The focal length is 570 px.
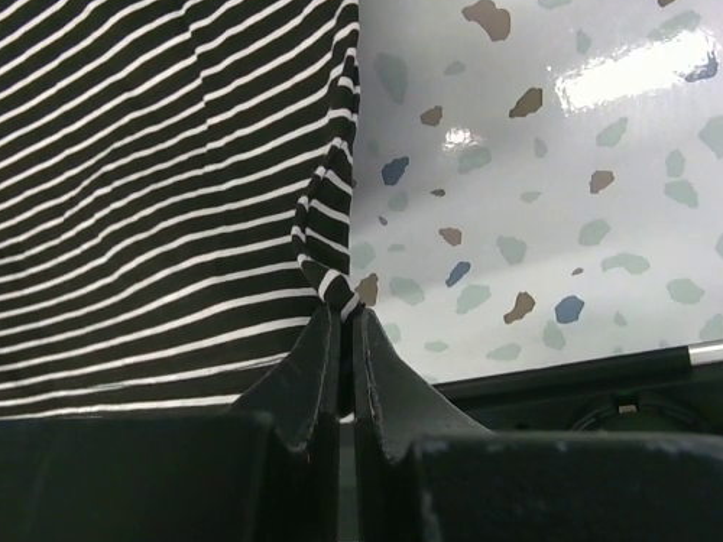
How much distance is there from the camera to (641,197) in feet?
0.764

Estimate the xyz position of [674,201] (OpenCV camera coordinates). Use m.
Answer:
(0.127, -0.028, 0.231)

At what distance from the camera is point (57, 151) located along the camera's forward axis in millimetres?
258

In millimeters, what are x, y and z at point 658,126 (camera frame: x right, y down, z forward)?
(115, -56, 218)

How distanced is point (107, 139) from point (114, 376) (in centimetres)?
11.5

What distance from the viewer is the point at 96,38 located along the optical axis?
0.767 feet

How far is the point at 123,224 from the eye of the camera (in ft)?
0.863

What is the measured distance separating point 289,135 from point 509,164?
9.2 cm

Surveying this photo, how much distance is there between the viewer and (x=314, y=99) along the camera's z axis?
0.723 feet

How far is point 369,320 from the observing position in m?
0.132

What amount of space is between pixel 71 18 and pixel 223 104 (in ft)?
0.248

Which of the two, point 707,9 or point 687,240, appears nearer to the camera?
point 707,9

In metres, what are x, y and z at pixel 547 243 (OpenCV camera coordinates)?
(0.082, -0.012, 0.252)

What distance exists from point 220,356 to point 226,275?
0.122 feet

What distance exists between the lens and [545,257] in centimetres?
25.5

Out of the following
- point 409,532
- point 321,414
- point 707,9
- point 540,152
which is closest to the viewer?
point 409,532

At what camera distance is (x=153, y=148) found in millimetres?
246

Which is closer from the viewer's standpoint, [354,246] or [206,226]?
[206,226]

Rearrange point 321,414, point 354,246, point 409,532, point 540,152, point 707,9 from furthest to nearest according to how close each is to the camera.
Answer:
point 354,246
point 540,152
point 707,9
point 321,414
point 409,532

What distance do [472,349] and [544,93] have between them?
129 millimetres

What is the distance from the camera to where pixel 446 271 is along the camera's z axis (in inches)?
10.60

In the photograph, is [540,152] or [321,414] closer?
[321,414]

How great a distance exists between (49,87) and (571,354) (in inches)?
10.71
